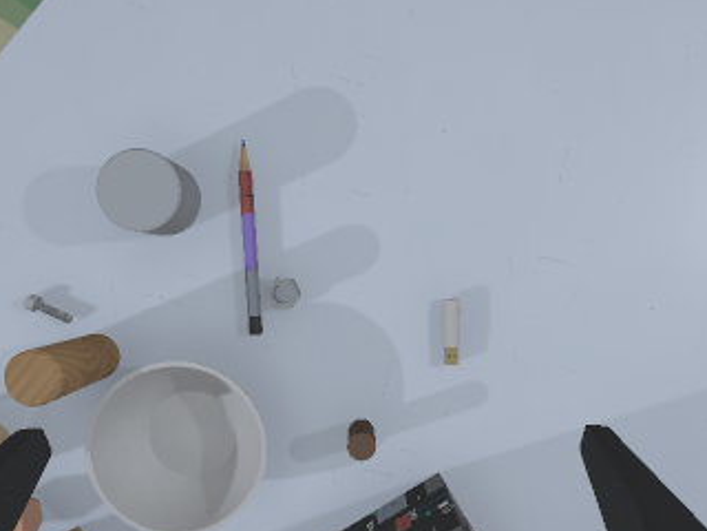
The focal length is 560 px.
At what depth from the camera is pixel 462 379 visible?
0.374 meters

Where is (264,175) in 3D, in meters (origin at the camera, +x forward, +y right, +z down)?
(0.375, -0.059, -0.059)

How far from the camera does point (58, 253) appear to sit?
0.376 meters

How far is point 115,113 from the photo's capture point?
376 millimetres

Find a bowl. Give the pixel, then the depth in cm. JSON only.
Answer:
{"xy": [175, 450], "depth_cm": 37.1}

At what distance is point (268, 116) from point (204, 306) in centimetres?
13.2

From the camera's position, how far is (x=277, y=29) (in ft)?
1.232

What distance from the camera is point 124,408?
357 millimetres

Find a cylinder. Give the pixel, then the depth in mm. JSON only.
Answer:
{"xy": [149, 193], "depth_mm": 330}

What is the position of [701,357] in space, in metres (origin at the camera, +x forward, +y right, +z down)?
(0.373, 0.241, 0.063)

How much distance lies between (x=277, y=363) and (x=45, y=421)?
157 millimetres

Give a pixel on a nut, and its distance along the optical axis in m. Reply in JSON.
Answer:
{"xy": [272, 293], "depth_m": 0.365}

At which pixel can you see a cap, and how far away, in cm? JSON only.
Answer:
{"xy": [361, 439], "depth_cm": 34.3}

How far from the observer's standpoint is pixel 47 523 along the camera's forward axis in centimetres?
37.6

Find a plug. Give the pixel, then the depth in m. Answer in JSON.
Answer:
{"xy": [451, 330], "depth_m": 0.364}

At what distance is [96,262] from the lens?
376mm

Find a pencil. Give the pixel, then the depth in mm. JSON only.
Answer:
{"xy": [250, 244], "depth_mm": 367}

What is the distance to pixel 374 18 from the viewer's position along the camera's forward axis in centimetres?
37.5
